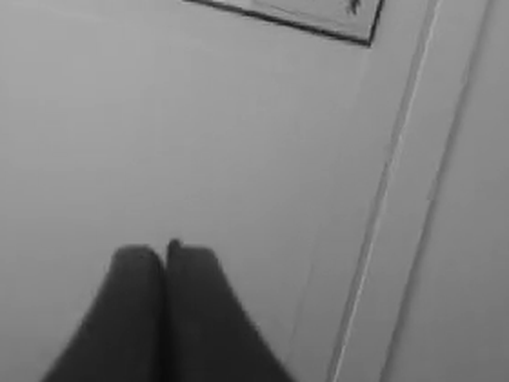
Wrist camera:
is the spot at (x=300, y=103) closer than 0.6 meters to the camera no
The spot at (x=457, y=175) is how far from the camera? 1.166 meters
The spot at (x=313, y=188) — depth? 1.185 meters
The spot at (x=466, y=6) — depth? 1.123 meters
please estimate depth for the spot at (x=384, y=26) 1.134 meters
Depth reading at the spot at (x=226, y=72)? 1.156 meters
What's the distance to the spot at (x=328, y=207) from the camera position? 1.181 meters
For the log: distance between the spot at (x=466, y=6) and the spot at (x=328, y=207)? 0.305 meters
